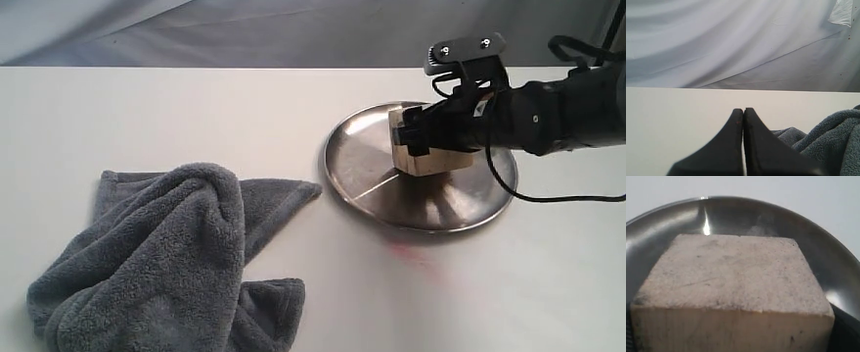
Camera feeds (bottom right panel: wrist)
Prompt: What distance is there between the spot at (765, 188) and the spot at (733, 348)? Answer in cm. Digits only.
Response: 21.6

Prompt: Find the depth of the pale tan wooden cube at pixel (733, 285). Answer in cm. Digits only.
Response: 10.3

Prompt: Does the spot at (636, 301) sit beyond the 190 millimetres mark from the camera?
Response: Nope.

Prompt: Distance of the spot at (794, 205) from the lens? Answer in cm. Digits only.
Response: 26.7

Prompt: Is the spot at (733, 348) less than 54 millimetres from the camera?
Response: Nope.

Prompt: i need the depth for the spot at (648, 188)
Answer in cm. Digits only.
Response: 26.3

